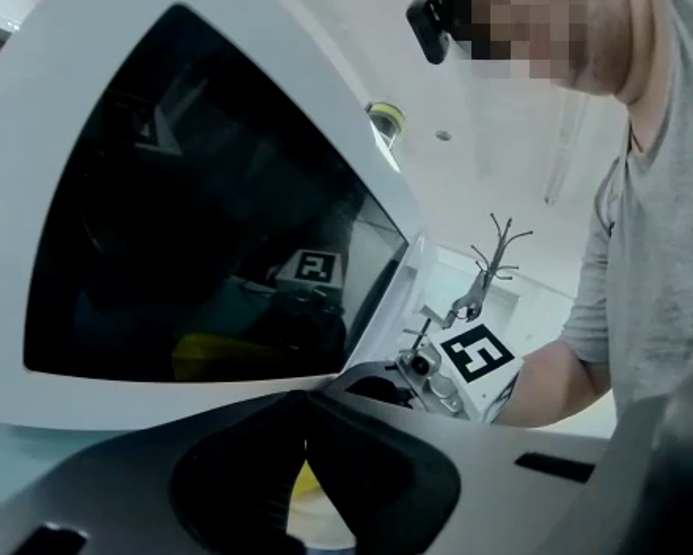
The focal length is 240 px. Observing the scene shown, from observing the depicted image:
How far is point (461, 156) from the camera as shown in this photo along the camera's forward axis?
3.53 m

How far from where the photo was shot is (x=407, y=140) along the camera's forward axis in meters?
3.76

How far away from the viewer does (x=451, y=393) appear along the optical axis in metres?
0.21

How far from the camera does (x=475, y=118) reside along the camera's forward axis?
8.765 feet

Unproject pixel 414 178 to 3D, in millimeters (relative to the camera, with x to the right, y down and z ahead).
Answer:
(1373, -1932, 4513)

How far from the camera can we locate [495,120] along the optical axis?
251.5cm

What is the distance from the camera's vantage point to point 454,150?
3462 millimetres

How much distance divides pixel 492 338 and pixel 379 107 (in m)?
0.33

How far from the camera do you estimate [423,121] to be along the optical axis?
318.0 cm

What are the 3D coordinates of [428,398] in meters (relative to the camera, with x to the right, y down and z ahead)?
(0.081, 0.114, 0.213)

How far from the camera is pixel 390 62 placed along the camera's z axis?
2336mm

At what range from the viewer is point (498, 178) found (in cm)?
355.0

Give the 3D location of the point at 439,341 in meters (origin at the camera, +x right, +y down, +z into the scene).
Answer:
(0.098, 0.067, 0.243)
